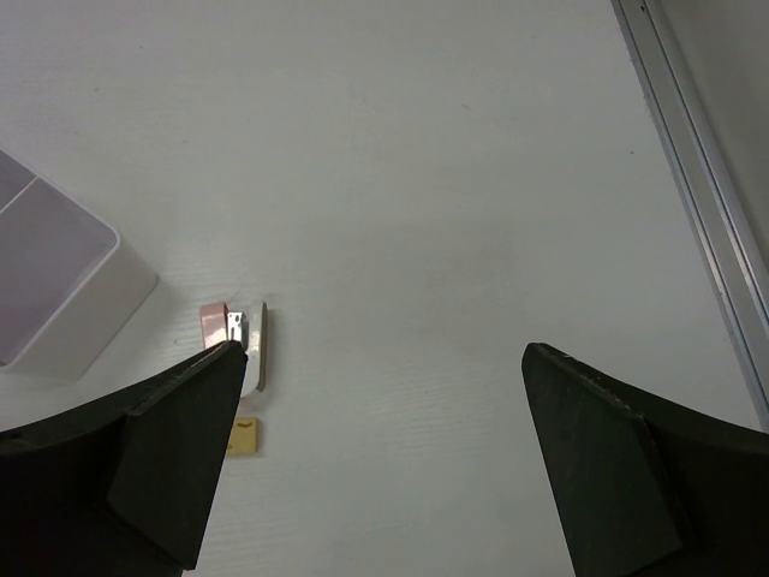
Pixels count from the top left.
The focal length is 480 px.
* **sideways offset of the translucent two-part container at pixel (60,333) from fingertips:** 17.6 cm left
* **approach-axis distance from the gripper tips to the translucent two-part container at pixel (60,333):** 6.6 cm
